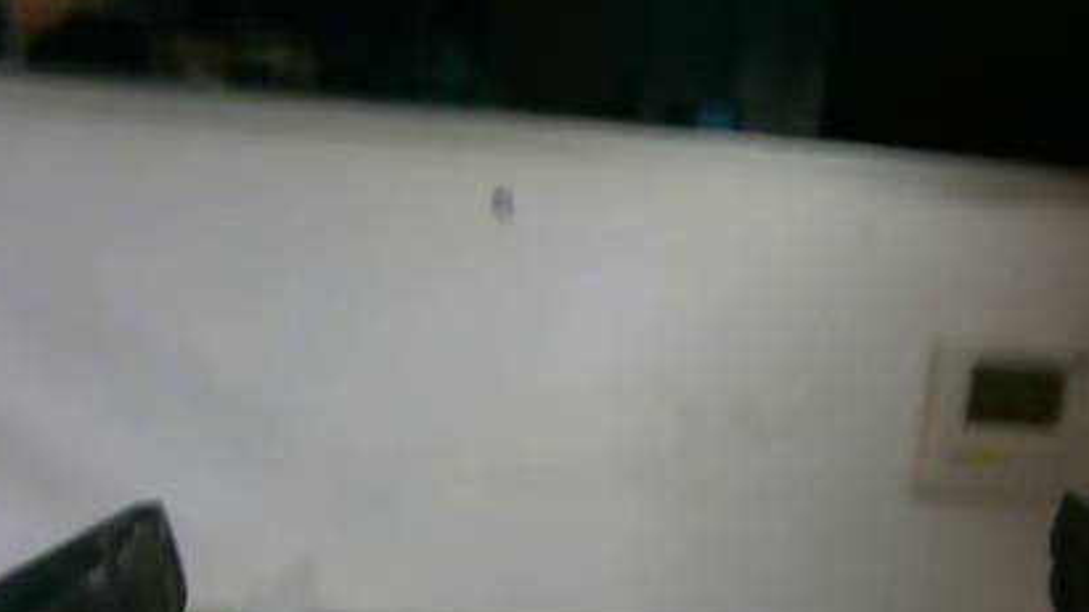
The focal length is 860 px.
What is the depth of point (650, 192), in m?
0.636
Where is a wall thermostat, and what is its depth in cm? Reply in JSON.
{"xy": [1010, 390], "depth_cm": 67.0}
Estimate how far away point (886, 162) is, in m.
0.647
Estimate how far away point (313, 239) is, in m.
0.624
